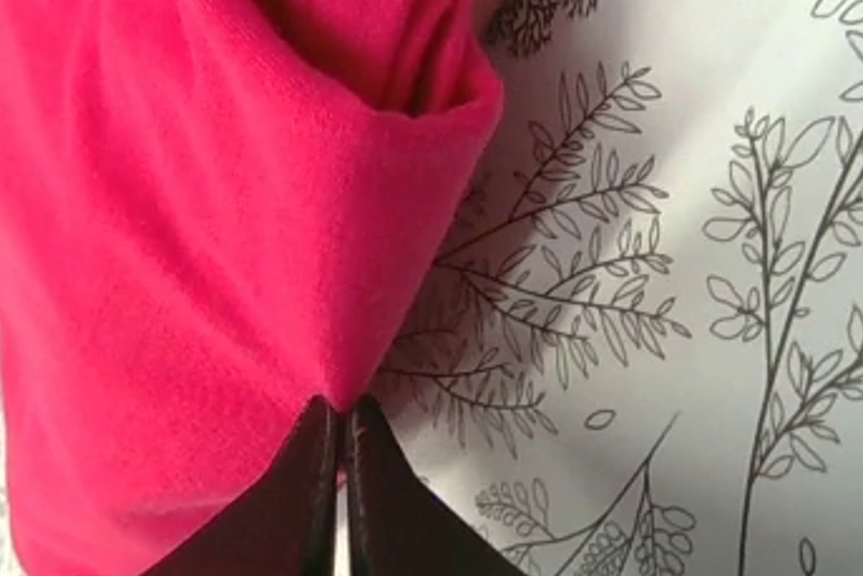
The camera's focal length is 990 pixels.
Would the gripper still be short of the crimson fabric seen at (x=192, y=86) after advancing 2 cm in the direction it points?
Yes.
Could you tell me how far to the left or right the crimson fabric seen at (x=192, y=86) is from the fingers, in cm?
Left: 2.2 cm.
